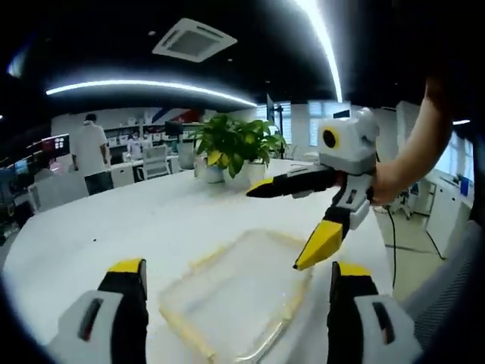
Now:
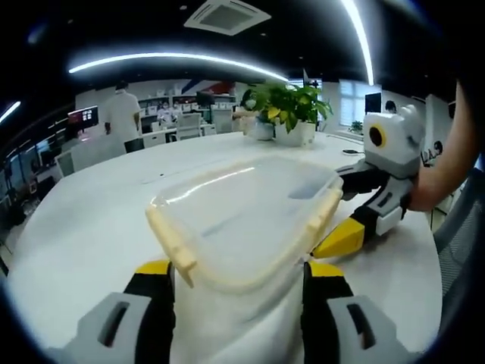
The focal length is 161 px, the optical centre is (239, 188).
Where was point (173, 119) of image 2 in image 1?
[141, 150]
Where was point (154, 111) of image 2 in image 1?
[125, 140]
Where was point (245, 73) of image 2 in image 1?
[214, 100]
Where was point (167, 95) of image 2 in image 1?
[138, 124]
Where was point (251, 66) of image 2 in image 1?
[220, 93]
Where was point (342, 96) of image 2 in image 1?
[311, 117]
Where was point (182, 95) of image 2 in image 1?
[152, 125]
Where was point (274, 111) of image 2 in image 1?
[215, 156]
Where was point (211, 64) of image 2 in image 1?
[180, 91]
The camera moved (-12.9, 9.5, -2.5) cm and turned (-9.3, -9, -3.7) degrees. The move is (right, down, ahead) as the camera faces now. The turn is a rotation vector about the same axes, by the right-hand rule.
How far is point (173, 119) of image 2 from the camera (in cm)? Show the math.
Same point in image 1: (141, 150)
Lens distortion: too large to triangulate
Estimated depth ~ 360.0 cm
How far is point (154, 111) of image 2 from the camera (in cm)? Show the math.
Same point in image 1: (125, 140)
Lens distortion: too large to triangulate
Estimated depth ~ 423.6 cm
